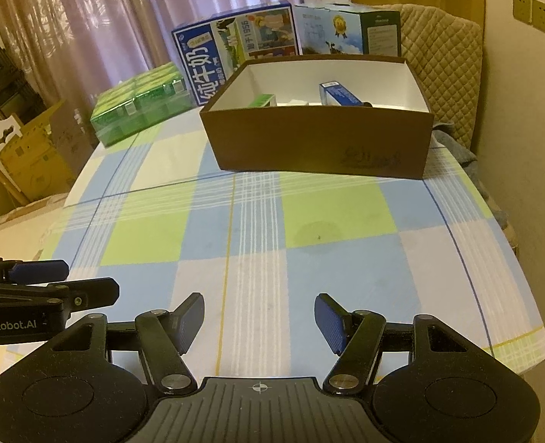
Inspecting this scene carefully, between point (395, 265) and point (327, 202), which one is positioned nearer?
point (395, 265)

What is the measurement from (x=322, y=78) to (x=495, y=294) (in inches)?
20.10

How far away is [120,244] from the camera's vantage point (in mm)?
418

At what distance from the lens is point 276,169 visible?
0.465 meters

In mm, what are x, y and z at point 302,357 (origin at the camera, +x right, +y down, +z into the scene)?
(32, 137, 266)

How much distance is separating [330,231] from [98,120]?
62.3cm

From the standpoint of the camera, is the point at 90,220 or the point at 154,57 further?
the point at 154,57

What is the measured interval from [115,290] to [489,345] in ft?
1.181

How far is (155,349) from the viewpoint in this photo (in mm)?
68

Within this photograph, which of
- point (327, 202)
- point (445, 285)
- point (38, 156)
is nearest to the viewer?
point (445, 285)

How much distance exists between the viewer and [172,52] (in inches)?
53.79

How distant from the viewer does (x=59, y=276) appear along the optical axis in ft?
0.619

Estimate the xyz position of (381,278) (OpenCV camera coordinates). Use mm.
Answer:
(126, 65, 310)

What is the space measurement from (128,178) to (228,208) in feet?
0.882

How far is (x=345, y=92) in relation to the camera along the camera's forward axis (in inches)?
19.08

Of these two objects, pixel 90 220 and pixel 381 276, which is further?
pixel 90 220

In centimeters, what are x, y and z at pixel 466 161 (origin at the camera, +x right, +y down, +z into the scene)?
(58.7, -18.6, 70.6)

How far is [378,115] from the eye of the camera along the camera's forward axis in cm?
34.1

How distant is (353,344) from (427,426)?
36 millimetres

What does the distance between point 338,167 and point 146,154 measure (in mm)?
423

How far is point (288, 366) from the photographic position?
0.859 ft

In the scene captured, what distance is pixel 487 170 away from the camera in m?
0.858

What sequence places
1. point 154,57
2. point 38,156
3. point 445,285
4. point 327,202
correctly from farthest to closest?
1. point 154,57
2. point 38,156
3. point 327,202
4. point 445,285
